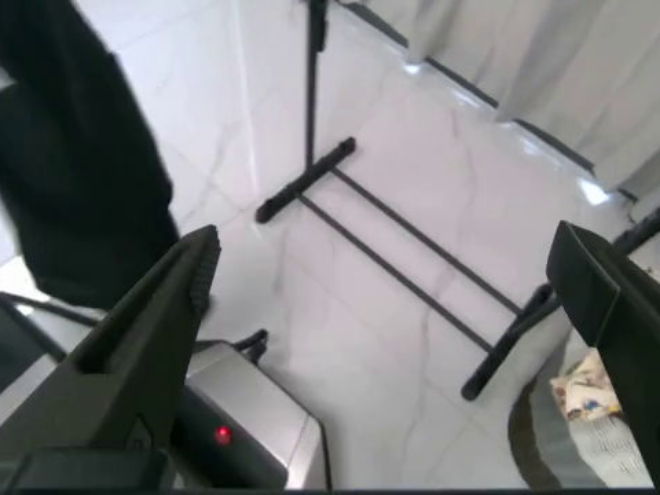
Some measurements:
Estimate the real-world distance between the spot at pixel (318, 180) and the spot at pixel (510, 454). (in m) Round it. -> 0.9 meters
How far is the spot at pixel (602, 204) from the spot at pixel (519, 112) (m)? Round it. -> 0.4 meters
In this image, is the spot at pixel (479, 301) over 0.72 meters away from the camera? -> Yes
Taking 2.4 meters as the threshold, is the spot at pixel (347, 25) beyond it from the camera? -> No
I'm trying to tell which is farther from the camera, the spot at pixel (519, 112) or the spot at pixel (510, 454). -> The spot at pixel (519, 112)
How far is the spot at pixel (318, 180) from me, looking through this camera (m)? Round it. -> 1.4 meters
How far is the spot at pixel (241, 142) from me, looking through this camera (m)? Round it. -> 1.4 meters
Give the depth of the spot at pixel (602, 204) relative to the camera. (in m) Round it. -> 1.4 meters
